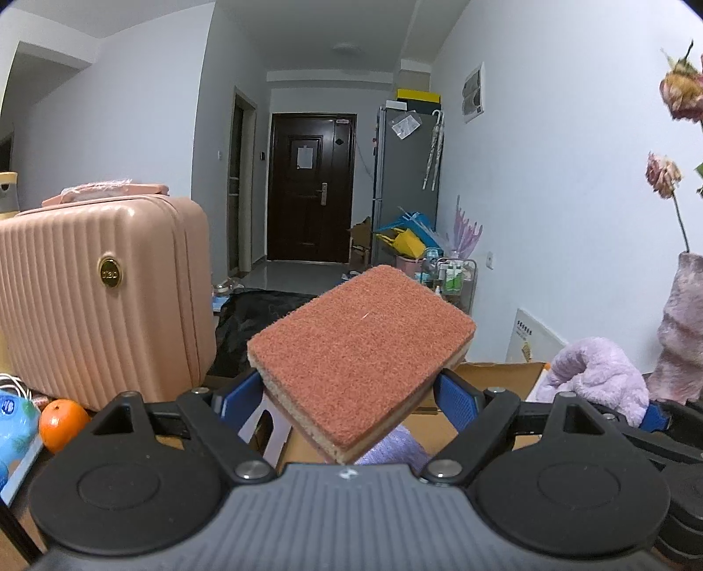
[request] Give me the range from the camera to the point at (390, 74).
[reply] Approximately 359.9 centimetres.
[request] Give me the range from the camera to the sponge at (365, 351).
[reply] Approximately 13.8 centimetres.
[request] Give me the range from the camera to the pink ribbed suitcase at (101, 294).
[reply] Approximately 22.9 centimetres.
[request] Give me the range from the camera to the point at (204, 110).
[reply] Approximately 216.1 centimetres.
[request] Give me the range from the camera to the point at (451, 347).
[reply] Approximately 14.3 centimetres.
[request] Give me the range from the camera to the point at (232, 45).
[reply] Approximately 232.1 centimetres.
